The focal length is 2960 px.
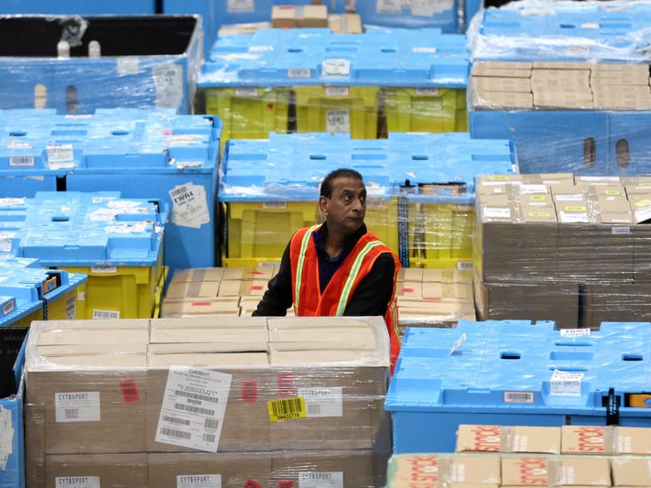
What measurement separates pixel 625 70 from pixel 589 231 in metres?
4.33

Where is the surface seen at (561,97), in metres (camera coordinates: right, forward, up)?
(1.59, 19.91, 0.99)

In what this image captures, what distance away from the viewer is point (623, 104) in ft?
65.0

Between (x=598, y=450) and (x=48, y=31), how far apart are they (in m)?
13.5

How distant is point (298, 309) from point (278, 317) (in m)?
1.11

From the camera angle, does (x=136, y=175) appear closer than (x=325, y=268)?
No

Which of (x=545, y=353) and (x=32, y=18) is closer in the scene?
(x=545, y=353)

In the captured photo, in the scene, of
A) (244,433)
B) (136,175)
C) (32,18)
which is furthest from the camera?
(32,18)

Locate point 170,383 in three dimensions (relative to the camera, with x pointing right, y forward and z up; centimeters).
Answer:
(-61, 1170, -55)

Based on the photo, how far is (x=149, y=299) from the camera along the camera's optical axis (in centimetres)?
1688

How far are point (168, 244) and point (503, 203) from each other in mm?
2477

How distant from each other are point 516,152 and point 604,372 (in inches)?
300

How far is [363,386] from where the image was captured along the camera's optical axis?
1181 cm

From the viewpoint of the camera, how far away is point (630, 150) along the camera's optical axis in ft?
65.0

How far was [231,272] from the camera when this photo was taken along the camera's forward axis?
59.2 ft

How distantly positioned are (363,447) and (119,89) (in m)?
9.94

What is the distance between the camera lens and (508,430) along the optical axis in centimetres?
1109

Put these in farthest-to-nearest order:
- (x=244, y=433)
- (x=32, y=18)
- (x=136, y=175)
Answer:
1. (x=32, y=18)
2. (x=136, y=175)
3. (x=244, y=433)

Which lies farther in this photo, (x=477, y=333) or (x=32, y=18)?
(x=32, y=18)

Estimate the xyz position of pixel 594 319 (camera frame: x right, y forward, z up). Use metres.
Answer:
(1.51, 16.60, -0.42)

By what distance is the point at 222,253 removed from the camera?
1861 cm

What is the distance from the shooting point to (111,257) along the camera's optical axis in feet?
54.5

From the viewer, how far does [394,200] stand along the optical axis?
17952 millimetres
